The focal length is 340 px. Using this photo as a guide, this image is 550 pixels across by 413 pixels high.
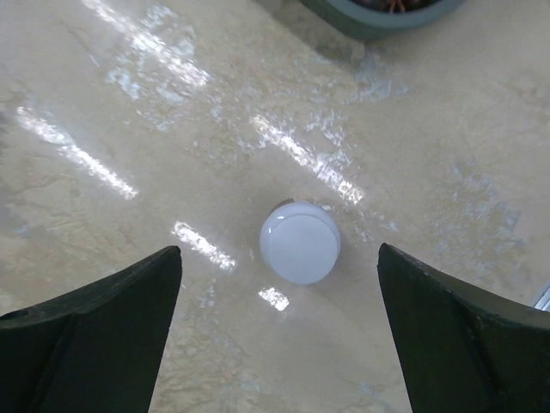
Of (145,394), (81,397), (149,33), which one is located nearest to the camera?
(81,397)

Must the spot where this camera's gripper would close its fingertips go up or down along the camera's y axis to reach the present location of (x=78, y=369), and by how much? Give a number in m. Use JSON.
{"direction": "down", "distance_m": 0.017}

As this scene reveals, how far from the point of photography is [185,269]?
0.28 metres

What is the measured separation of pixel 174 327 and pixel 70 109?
7.63 inches

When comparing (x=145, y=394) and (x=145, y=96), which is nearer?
(x=145, y=394)

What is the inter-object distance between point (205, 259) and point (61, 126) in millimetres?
156

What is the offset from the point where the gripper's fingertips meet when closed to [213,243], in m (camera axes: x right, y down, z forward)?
(-0.054, 0.008, 0.124)

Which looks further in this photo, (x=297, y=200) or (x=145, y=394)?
(x=297, y=200)

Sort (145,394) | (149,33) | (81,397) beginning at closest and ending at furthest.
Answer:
(81,397) < (145,394) < (149,33)

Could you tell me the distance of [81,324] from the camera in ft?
0.25

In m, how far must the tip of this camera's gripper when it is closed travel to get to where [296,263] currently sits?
0.04

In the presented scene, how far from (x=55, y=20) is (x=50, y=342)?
29.3 cm

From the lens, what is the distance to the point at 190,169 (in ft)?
0.88

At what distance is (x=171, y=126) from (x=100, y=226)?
0.328 feet

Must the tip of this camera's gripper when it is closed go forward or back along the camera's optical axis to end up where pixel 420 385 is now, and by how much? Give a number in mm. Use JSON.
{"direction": "back", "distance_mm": 46}

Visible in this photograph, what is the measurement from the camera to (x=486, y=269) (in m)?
0.28

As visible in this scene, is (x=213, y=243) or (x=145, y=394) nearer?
(x=145, y=394)

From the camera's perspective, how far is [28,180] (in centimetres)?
27.0

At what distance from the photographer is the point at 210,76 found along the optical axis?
0.26m

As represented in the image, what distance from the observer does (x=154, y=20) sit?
0.26 metres

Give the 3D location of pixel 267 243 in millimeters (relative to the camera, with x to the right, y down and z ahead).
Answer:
(-8, 17, 188)

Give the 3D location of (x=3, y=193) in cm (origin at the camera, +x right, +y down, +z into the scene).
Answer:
(-22.6, -1.5, 27.0)

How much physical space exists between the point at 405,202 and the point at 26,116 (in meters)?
0.31

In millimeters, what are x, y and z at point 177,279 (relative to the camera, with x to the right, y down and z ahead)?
(-44, 29, 143)

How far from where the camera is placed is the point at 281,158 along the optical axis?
10.55 inches

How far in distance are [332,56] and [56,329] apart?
0.26 meters

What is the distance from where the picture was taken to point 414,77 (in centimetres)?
26.3
